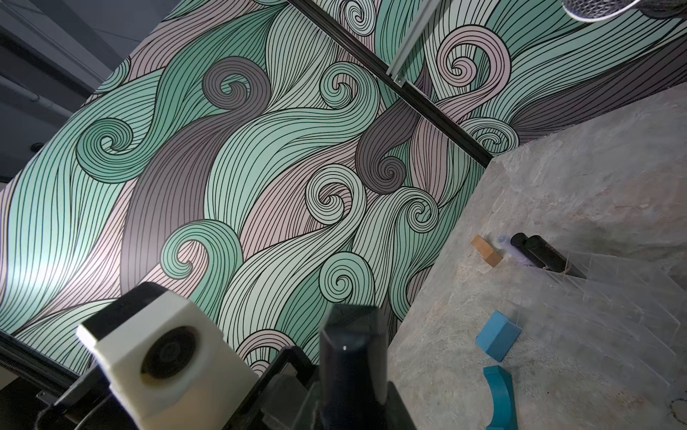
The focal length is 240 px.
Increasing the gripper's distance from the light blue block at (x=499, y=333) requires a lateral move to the left.
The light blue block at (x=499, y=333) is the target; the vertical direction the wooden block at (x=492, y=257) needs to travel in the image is down.
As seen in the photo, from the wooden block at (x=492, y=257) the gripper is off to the left.
